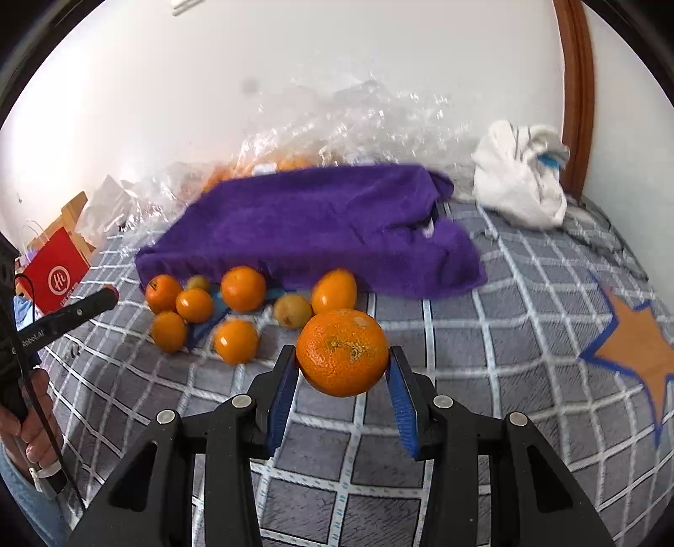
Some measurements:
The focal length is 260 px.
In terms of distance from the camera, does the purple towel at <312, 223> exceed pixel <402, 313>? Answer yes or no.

Yes

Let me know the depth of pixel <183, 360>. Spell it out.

Seven inches

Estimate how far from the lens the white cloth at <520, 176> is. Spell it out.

Nine inches

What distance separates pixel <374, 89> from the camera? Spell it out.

Fifteen inches

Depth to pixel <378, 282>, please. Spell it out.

Eight inches

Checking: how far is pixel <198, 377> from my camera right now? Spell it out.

Seven inches

